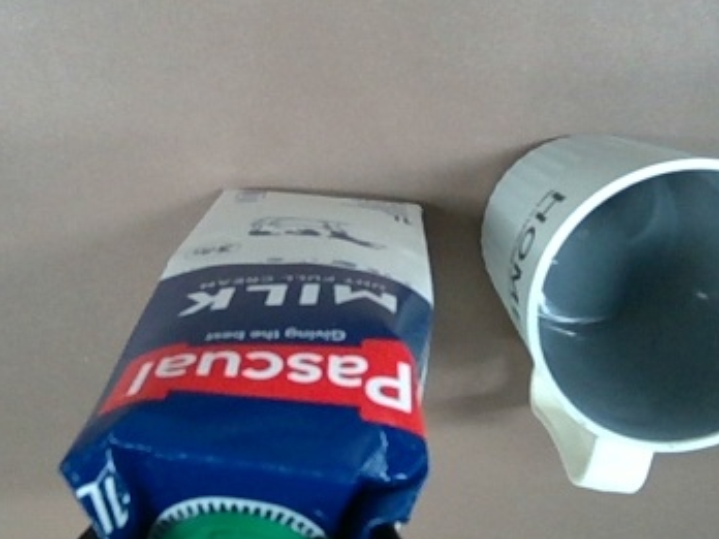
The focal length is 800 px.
The spot at pixel (x=494, y=104) — depth?
11.8 inches.
Figure out whether the spot at pixel (x=346, y=395) or the spot at pixel (x=186, y=5) is nearer the camera.
The spot at pixel (x=346, y=395).
Which is the closer of the two, the spot at pixel (x=366, y=240) or the spot at pixel (x=546, y=414)?
The spot at pixel (x=366, y=240).
what is distance of the spot at pixel (x=143, y=488) to the camera
4.9 inches.
How far away from the viewer does the spot at pixel (x=11, y=60) sit?
11.5 inches.
